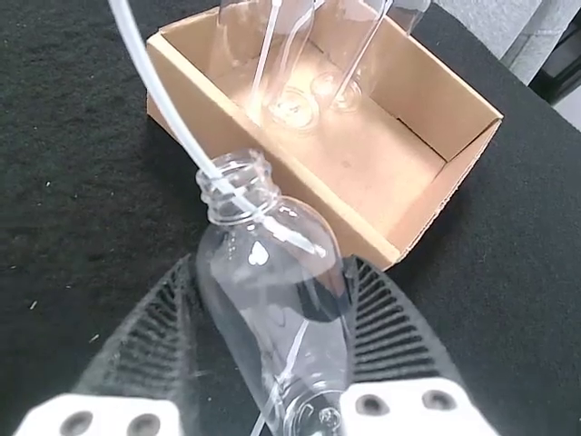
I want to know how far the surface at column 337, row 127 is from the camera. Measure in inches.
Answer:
10.9 in
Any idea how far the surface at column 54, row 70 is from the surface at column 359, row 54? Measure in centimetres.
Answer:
17.8 cm
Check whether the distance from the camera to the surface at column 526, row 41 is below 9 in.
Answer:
no
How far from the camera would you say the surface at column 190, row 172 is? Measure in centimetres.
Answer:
22.4 cm
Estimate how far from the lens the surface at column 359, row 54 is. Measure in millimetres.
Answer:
258 mm
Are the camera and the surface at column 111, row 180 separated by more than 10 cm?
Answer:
yes
